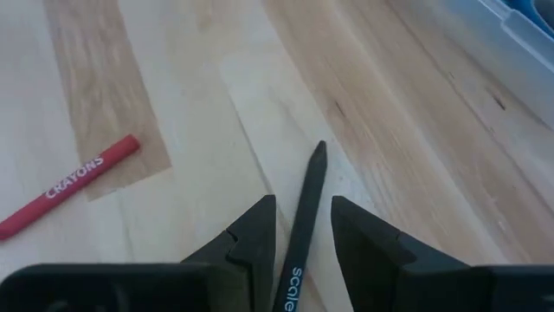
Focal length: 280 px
forward distance from the fingertips along the approach axis to the dark pen at 302,227 (millimetres):
17
